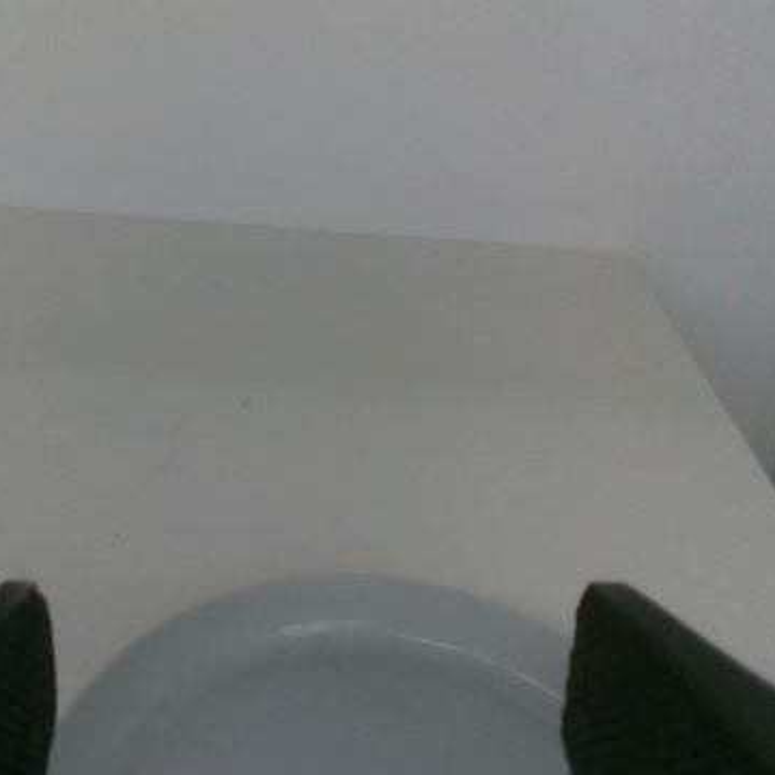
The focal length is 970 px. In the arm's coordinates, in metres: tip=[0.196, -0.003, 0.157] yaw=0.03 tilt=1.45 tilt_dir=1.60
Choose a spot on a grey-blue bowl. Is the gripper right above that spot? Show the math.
Grey-blue bowl: at (330, 689)
Where the gripper would land: below the image
Gap right in the image ~ 0.016 m
Gap up in the image ~ 0.135 m
Image right, in the arm's axes = (cos(yaw), sin(yaw)) = (cos(0.03), sin(0.03)) = (1.000, 0.030)
Image up, in the arm's axes = (-sin(yaw), cos(yaw)) = (-0.030, 1.000)
Move = gap right * image right + gap up * image up = 0.016 * (1.000, 0.030) + 0.135 * (-0.030, 1.000) = (0.012, 0.135) m
Goal = tip + move = (0.196, -0.003) + (0.012, 0.135) = (0.208, 0.132) m
Distance to move = sqrt(0.012**2 + 0.135**2) = 0.136 m
Lined up (within 0.02 m)? 0.136 >= 0.02, so no
